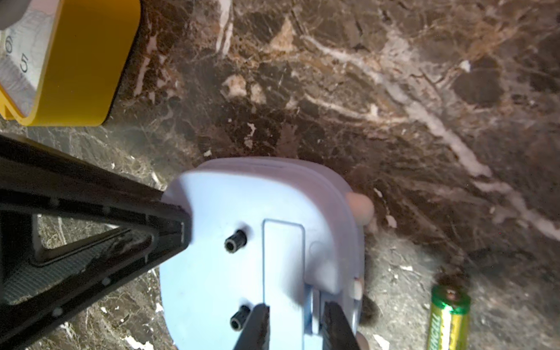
Is the spot at x=316, y=144 in excess of 61 mm from the lens? (Y/N)
Y
the depth at the spot at x=155, y=316 (mm)? Answer in a sentence.
I'd say 214 mm.
Of the spot at x=424, y=162 and the spot at x=154, y=76, which lies nearer to the camera? Answer in a sentence.
The spot at x=424, y=162 is nearer the lens.
Out of the spot at x=182, y=195 and the spot at x=138, y=60, which is closer in? Answer in a sentence.
The nearer one is the spot at x=182, y=195.
The spot at x=284, y=140 — depth (mm)? Tell me briefly.
Approximately 144 mm.
Using depth, how far is the spot at x=154, y=76 from the spot at x=284, y=140 (mm)? Tell me briefly.
Just about 97 mm.
What distance separates the spot at x=155, y=316 from the spot at x=182, y=195 (mm)? Answer in a sentence.
It comes to 129 mm.
